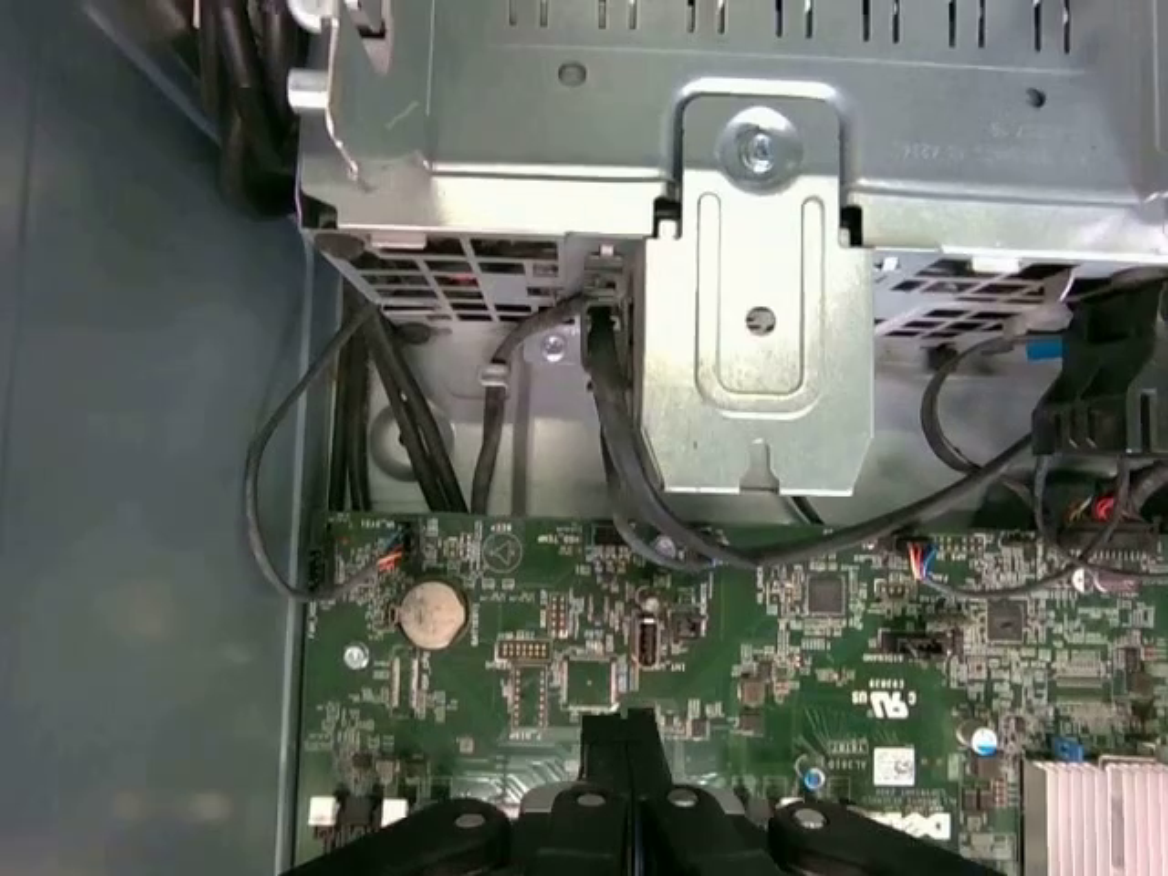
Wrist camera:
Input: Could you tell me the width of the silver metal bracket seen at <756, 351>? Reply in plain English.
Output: I'd put it at 1.9 inches.
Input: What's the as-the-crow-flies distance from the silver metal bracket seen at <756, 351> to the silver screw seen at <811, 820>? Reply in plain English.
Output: I'd say 3.4 inches.
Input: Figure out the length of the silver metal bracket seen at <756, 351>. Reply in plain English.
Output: I'd put the silver metal bracket seen at <756, 351> at 3.4 inches.
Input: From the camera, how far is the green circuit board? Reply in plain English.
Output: Close to 8.8 inches.
